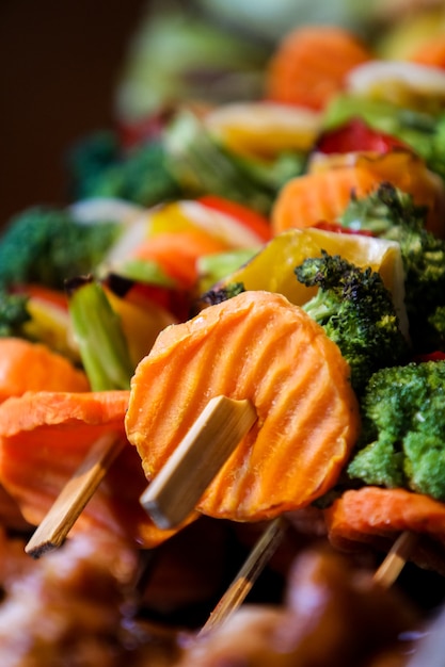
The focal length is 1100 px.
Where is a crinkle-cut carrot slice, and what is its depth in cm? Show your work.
Position in the image: (275, 389)
Opposite edges: (158, 338), (342, 466)
Size in pixels = √((342 - 158)² + (466 - 338)²) = 224 px
Actual size ≈ 3.5 cm
Distance = focal length × actual size / size in pixels = 1100 × 3.5 / 224 = 17.2 cm
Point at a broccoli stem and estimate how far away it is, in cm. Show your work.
Position in the image: (98, 336)
Opposite edges: (79, 277), (116, 388)
Size in pixels = √((116 - 79)² + (388 - 277)²) = 117 px
Actual size ≈ 2.2 cm
Distance = focal length × actual size / size in pixels = 1100 × 2.2 / 117 = 20.7 cm
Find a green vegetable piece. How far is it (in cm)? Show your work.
Position in the image: (354, 313)
Opposite edges: (318, 257), (385, 364)
Size in pixels = √((385 - 318)² + (364 - 257)²) = 126 px
Actual size ≈ 2.1 cm
Distance = focal length × actual size / size in pixels = 1100 × 2.1 / 126 = 18.3 cm
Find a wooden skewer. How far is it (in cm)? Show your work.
Position in the image: (197, 460)
Opposite edges: (153, 520), (242, 400)
Size in pixels = √((242 - 153)² + (520 - 400)²) = 149 px
Actual size ≈ 2.2 cm
Distance = focal length × actual size / size in pixels = 1100 × 2.2 / 149 = 16.2 cm
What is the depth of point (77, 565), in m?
0.16
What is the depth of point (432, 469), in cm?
16.7
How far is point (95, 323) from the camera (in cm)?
20.5
